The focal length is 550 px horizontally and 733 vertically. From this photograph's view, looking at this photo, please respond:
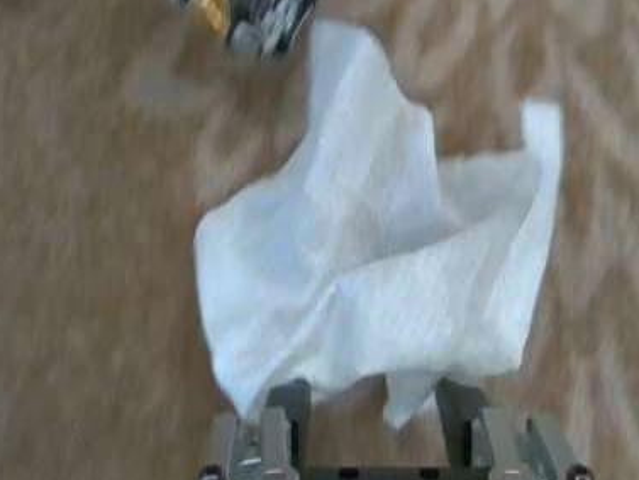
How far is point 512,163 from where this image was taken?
0.795 feet

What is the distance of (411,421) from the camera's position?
0.226 metres

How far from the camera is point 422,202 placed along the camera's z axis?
231mm

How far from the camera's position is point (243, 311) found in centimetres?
22.3
